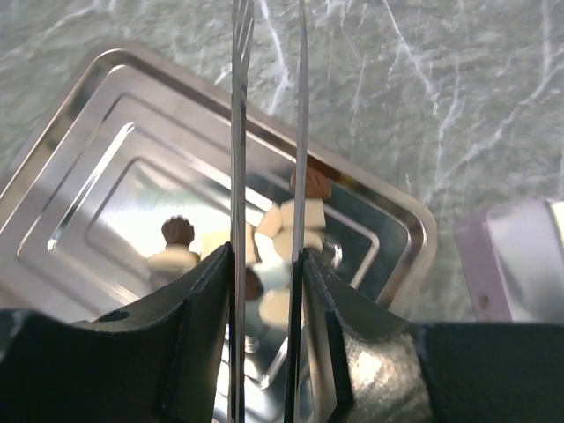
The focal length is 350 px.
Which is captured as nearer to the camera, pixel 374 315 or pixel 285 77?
pixel 374 315

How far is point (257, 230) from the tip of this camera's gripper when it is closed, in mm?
121

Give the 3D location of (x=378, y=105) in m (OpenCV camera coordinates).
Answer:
(0.086, -0.096, 0.304)

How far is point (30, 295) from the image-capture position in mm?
291

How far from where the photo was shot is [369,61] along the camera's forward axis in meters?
0.310

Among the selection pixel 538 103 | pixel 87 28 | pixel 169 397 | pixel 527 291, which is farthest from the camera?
pixel 87 28

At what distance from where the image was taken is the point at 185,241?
11.07 inches

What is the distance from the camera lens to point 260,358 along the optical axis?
0.919 feet

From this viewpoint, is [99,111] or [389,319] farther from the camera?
[99,111]

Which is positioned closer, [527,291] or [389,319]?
[389,319]

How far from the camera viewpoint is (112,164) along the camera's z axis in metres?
0.304

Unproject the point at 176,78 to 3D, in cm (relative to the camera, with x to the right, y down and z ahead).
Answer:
(-9.2, -11.9, 30.2)

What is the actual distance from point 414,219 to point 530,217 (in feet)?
0.329

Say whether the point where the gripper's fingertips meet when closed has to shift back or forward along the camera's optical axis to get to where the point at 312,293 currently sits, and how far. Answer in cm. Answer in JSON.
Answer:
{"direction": "back", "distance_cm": 4.5}

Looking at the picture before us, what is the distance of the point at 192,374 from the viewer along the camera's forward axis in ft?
0.281

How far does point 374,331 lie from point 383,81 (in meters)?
0.288

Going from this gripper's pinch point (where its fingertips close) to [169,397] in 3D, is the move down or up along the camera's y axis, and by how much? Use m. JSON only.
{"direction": "down", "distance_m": 0.020}

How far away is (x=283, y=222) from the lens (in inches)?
10.69

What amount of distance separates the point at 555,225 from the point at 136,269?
1.164 ft

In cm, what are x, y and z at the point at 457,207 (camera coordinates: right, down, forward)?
(15.0, -0.5, 29.1)

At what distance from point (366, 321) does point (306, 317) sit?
6.2 centimetres

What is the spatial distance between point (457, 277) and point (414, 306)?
4.4 cm

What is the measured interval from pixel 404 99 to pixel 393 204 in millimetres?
97

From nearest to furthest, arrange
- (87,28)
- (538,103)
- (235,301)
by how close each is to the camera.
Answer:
1. (235,301)
2. (538,103)
3. (87,28)

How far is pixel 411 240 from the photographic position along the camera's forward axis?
28.7 centimetres

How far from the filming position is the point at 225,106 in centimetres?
29.9

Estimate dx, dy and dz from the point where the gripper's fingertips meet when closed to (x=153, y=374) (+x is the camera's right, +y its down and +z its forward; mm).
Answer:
(-17, 11, -89)
